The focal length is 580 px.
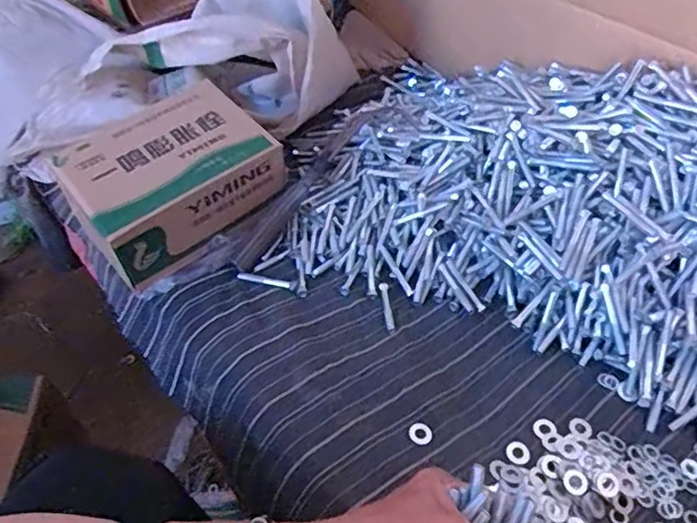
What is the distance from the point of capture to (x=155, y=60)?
28.19 inches

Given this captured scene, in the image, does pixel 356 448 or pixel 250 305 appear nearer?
pixel 356 448

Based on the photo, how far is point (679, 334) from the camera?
0.463m

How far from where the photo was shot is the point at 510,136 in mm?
551

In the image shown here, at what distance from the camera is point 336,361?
1.553 feet

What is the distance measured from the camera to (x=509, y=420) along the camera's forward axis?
1.473 ft

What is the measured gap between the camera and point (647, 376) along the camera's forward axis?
1.512ft

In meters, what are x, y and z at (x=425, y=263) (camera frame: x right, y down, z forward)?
(0.073, 0.002, 0.548)

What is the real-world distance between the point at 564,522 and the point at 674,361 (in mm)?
168

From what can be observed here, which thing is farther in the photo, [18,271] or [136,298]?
[18,271]

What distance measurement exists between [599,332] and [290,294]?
0.269 meters

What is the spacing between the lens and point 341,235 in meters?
0.570

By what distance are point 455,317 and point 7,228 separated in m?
1.050

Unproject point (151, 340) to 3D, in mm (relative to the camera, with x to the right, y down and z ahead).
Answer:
(-187, 75, 550)

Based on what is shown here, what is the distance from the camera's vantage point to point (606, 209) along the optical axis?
0.502m

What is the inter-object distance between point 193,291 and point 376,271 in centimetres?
17.3

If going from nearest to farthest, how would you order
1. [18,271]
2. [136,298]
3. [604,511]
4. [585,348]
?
[604,511], [585,348], [136,298], [18,271]

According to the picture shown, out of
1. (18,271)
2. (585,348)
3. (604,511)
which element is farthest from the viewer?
(18,271)

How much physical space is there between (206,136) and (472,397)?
0.337 meters

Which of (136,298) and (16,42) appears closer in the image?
(136,298)

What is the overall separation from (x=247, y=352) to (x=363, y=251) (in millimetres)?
152

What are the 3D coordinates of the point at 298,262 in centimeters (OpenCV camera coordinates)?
(-4.8, 0.1, 55.2)

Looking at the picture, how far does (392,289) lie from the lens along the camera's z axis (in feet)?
1.765
